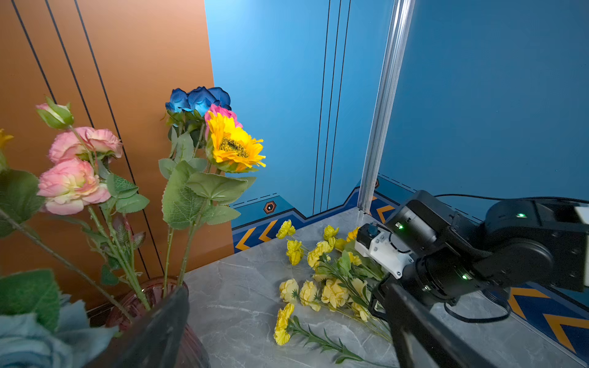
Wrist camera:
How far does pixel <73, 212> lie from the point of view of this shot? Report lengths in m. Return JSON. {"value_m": 0.253}
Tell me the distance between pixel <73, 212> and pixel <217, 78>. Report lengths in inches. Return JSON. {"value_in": 13.8}
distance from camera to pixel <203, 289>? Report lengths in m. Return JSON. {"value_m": 0.550}
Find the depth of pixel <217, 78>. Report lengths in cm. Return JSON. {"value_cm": 47.0}
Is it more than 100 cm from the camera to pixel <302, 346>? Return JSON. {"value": false}
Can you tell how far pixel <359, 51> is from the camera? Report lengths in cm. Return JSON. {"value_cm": 63.5}
